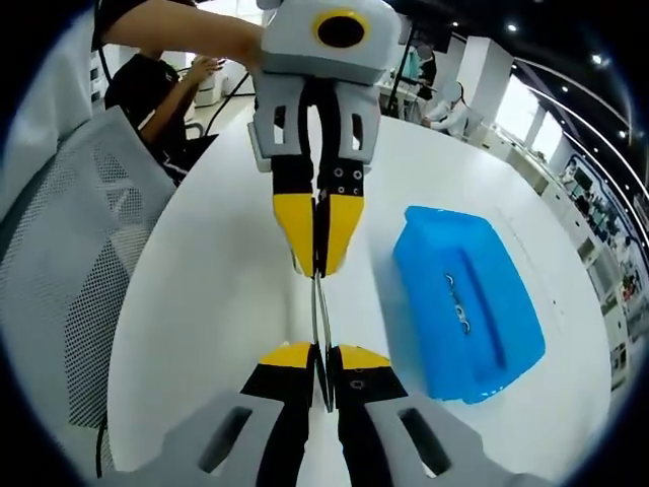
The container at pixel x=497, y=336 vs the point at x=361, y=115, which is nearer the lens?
point at x=361, y=115
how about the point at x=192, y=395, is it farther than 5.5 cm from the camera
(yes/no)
yes
